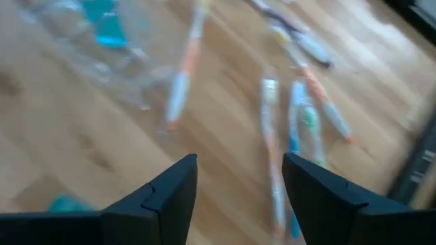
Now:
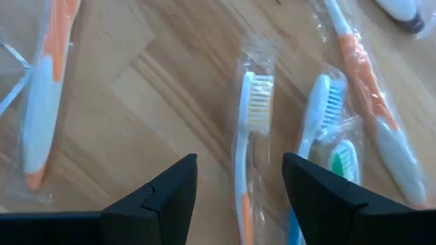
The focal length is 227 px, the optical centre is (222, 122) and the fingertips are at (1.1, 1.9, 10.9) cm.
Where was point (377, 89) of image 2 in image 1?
[318, 86]
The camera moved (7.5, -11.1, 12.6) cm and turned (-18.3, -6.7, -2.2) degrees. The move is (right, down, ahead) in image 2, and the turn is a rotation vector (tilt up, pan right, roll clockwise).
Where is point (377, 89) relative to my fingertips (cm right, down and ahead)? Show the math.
Same point in image 1: (318, 86)
Lens distortion: small
Corrected for the turn = (318, 86) rotated by (18.3, 6.7, 2.2) degrees = (368, 5)
Parallax in y = 5 - 89 = -84 px
Pixels from centre = 5 - 122 = -117 px
Depth = (focal length * move down - pixels from centre * move ahead) / parallax = (227 * (-11.1) - (-117) * 12.6) / (-84) = (-2519.7 - (-1474.2)) / (-84) = -1045.5 / (-84) = 12.4 cm
Right of the camera = (x - centre x) * depth / focal length = (377 - 222) * 12.4 / 227 = 8.5 cm
Down from the camera = (y - centre y) * depth / focal length = (89 - 122) * 12.4 / 227 = -1.8 cm
Offset = (right, down, depth) - fingertips = (8.5, -1.8, 12.4) - (1.1, 1.9, 10.9) = (7.4, -3.7, 1.5) cm
If I closed now, would that point be between the fingertips? no
